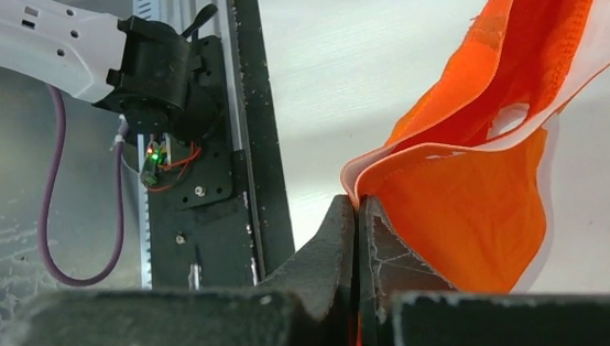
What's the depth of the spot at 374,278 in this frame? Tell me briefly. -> The depth of the spot at 374,278 is 83mm.
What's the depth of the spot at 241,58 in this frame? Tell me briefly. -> The depth of the spot at 241,58 is 559mm.
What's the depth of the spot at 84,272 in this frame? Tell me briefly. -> The depth of the spot at 84,272 is 552mm.
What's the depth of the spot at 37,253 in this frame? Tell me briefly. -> The depth of the spot at 37,253 is 581mm.
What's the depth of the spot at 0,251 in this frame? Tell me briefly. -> The depth of the spot at 0,251 is 600mm.
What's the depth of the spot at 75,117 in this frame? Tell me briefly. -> The depth of the spot at 75,117 is 616mm.
